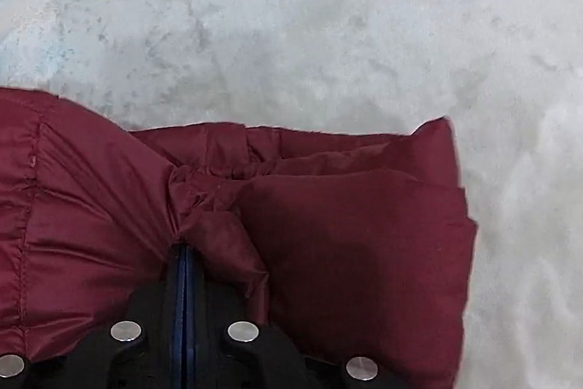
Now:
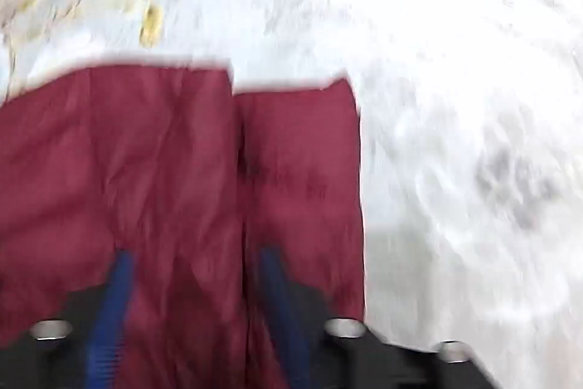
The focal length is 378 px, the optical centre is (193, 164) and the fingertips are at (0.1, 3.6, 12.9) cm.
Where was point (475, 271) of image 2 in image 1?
out of view
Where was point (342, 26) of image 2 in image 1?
out of view
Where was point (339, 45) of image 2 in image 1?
[411, 16]
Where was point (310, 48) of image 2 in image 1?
[362, 16]
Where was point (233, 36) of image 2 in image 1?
out of view
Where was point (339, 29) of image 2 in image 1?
out of view
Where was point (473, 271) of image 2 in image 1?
out of view
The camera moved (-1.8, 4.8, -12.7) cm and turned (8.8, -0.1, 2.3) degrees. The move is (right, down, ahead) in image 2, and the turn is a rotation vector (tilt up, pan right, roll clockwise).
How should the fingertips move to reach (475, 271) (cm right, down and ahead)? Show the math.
Same point in image 1: out of view, so can't triangulate
Estimated depth ~ 17.1 cm
Right of the camera ~ 16.7 cm
Down from the camera ~ 6.3 cm
From the fingertips = (right, down, depth) - fingertips = (16.7, 6.3, 17.1) - (0.1, 3.6, 12.9) = (16.6, 2.7, 4.2) cm
If I closed now, would that point be between the fingertips? no
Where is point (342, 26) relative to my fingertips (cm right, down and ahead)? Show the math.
Same point in image 1: out of view, so can't triangulate
Estimated depth ~ 29.0 cm
Right of the camera ~ 12.7 cm
Down from the camera ~ -11.8 cm
From the fingertips = (right, down, depth) - fingertips = (12.7, -11.8, 29.0) - (0.1, 3.6, 12.9) = (12.6, -15.4, 16.1) cm
If I closed now, would that point be between the fingertips? no
